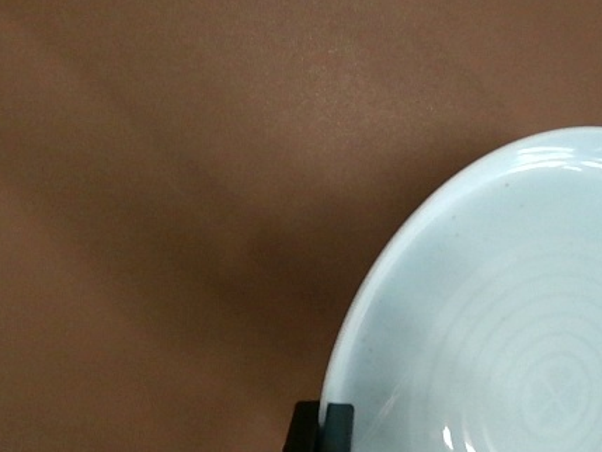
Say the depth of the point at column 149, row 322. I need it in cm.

The point at column 149, row 322 lies at roughly 26 centimeters from the camera.

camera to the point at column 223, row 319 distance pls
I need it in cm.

Measured from the camera, the point at column 223, row 319 is 26 centimeters away.

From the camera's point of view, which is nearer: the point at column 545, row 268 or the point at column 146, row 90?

Checking the point at column 545, row 268 against the point at column 146, row 90, the one with less depth is the point at column 545, row 268.

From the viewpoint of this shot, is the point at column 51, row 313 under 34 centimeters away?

Yes.

